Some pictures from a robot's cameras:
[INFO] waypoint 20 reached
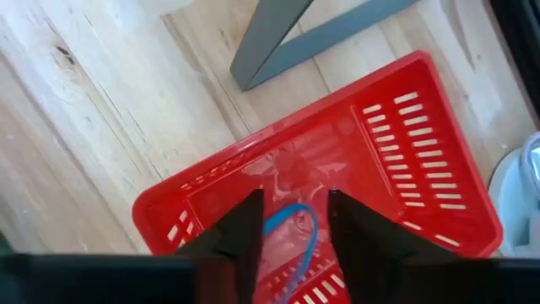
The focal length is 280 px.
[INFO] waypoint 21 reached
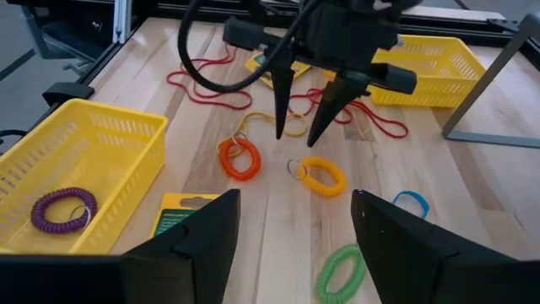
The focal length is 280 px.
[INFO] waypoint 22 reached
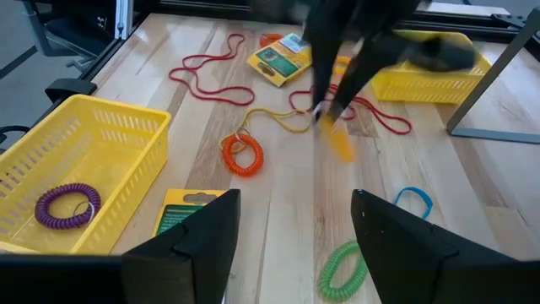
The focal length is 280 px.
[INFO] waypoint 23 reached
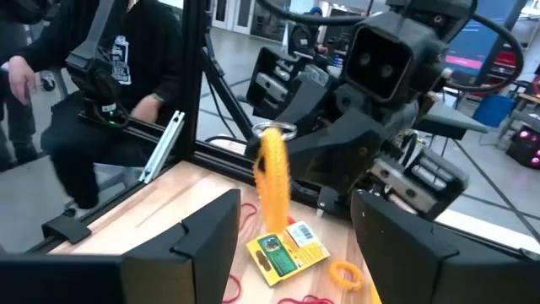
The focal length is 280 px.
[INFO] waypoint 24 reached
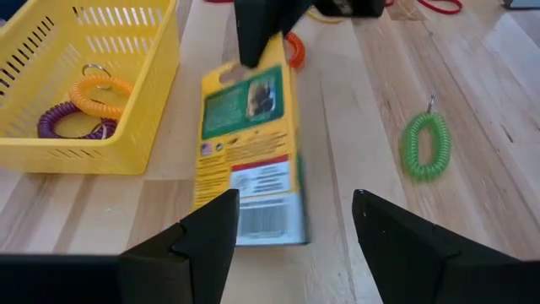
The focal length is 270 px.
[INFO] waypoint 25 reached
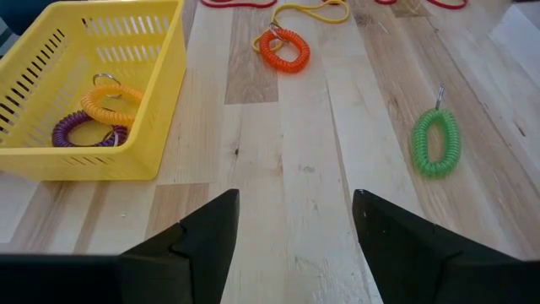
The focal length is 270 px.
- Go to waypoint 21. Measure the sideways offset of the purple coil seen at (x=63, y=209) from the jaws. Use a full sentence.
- Measured left/right from the fingertips, the purple coil seen at (x=63, y=209) sits 8.2 inches to the left.
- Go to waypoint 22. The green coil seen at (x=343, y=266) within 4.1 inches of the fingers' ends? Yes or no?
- no
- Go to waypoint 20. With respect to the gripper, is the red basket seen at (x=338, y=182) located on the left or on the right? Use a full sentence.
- To bring the tool in line with the red basket seen at (x=338, y=182), nudge it right.
